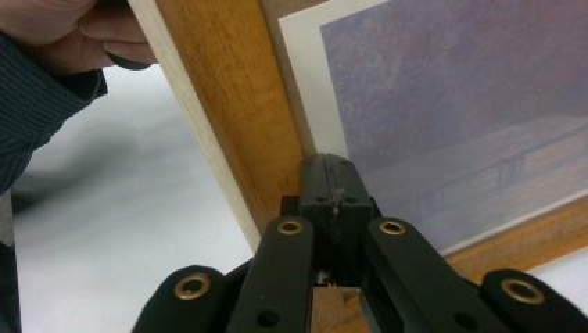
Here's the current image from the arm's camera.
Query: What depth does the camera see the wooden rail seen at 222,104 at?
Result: around 0.085 metres
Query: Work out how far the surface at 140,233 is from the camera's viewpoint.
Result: around 0.219 metres
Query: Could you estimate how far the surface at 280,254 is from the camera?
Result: around 0.063 metres
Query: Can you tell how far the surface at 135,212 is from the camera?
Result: around 0.229 metres
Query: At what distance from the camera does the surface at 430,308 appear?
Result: around 0.049 metres
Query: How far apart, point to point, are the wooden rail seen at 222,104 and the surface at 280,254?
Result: around 0.045 metres
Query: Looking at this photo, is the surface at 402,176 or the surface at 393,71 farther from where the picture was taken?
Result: the surface at 402,176
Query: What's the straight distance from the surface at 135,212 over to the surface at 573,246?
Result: around 0.291 metres
